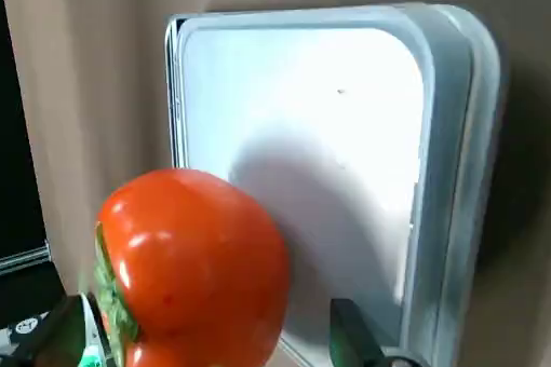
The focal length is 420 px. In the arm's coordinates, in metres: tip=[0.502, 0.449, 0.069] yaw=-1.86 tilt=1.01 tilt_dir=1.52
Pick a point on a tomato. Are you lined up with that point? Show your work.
Tomato: pixel (192, 283)
Spot straight below the gripper: (210, 300)
Error right in the image ~ 0.009 m (measured parallel to the ground, though from here the point appears left of the landing spot)
Error up in the image ~ 0.018 m
Image right, in the arm's axes = (cos(yaw), sin(yaw)) = (cos(-1.86), sin(-1.86)) = (-0.285, -0.958)
Image up, in the arm's axes = (-sin(yaw), cos(yaw)) = (0.958, -0.285)
Move = error right * image right + error up * image up = 0.009 * (-0.285, -0.958) + 0.018 * (0.958, -0.285) = (0.015, -0.014) m
New position = tip + move = (0.502, 0.449) + (0.015, -0.014) = (0.517, 0.435) m
Distance to move = sqrt(0.015**2 + (-0.014)**2) = 0.021 m
Lined up (within 0.02 m)? 0.021 >= 0.02, so no
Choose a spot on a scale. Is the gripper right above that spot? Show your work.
Scale: pixel (320, 110)
Spot straight below the gripper: (210, 300)
Error right in the image ~ 0.013 m
Error up in the image ~ 0.071 m
Image right, in the arm's axes = (cos(yaw), sin(yaw)) = (cos(-1.86), sin(-1.86)) = (-0.285, -0.958)
Image up, in the arm's axes = (-sin(yaw), cos(yaw)) = (0.958, -0.285)
Move = error right * image right + error up * image up = 0.013 * (-0.285, -0.958) + 0.071 * (0.958, -0.285) = (0.064, -0.033) m
New position = tip + move = (0.502, 0.449) + (0.064, -0.033) = (0.566, 0.416) m
Distance to move = sqrt(0.064**2 + (-0.033)**2) = 0.072 m
Lined up (within 0.02 m)? 0.072 >= 0.02, so no
